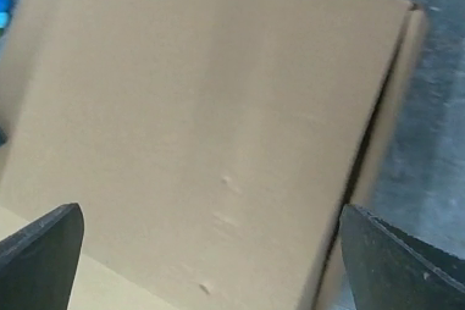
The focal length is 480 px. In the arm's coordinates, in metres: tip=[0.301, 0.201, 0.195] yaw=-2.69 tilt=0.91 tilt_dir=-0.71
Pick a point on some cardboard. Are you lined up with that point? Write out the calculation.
Cardboard: at (189, 99)
Going straight down, the gripper lands at: (295, 182)
Gap right in the image ≈ -0.062 m
Gap up in the image ≈ 0.041 m
Image right, in the arm's axes = (cos(yaw), sin(yaw)) = (cos(-2.69), sin(-2.69)) = (-0.900, -0.436)
Image up, in the arm's axes = (-sin(yaw), cos(yaw)) = (0.436, -0.900)
Move = gap right × image right + gap up × image up = -0.062 × (-0.900, -0.436) + 0.041 × (0.436, -0.900) = (0.074, -0.010) m
Target = tip + move = (0.301, 0.201) + (0.074, -0.010) = (0.375, 0.191) m
Length of the move = √(0.074² + (-0.010)²) = 0.075 m
Lined up (within 0.02 m)? 0.075 ≥ 0.02, so no
